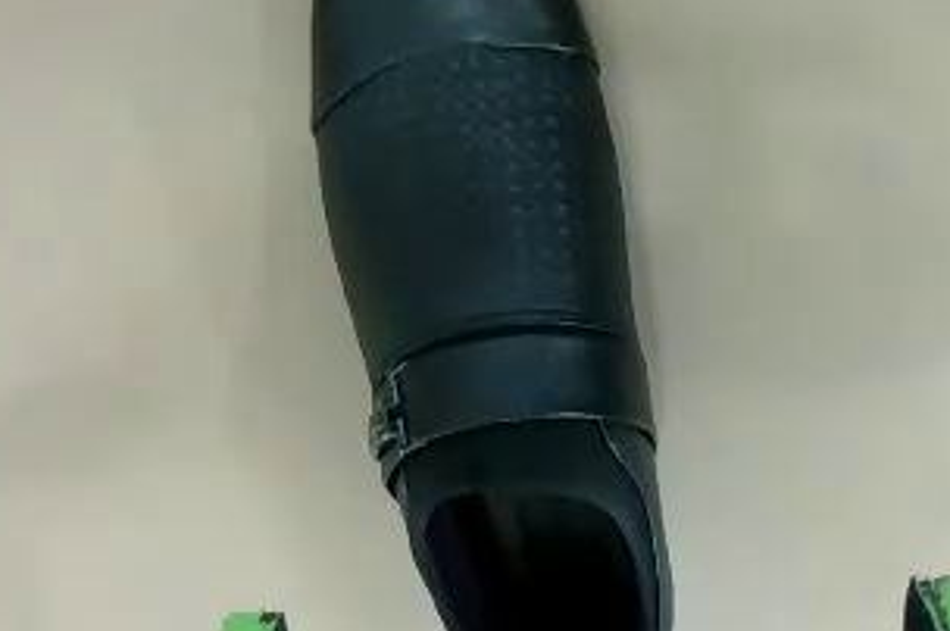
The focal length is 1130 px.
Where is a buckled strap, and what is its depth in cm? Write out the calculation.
Position in the image: (520, 376)
Endpoints: (372, 420), (646, 374)
Size in the image = √((646 − 372)² + (420 − 374)²) = 278 px
Real size ≈ 7.4 cm
Distance from the camera = focal length × real size ÷ size in the image = 1130 × 7.4 ÷ 278 = 30.1 cm
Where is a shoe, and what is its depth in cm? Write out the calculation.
Position in the image: (464, 142)
Endpoints: (351, 310), (626, 265)
Size in the image = √((626 − 351)² + (310 − 265)²) = 279 px
Real size ≈ 7.7 cm
Distance from the camera = focal length × real size ÷ size in the image = 1130 × 7.7 ÷ 279 = 31.2 cm
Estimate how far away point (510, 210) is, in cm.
28.7
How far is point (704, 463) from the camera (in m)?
0.38
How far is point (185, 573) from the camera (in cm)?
41.9
